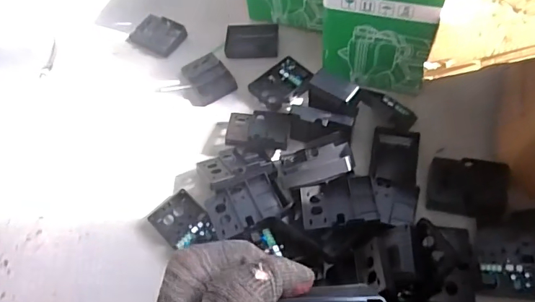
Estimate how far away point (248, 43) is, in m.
1.004
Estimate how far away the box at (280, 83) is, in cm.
96.2
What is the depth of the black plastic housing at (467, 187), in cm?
77.2
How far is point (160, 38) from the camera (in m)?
1.060
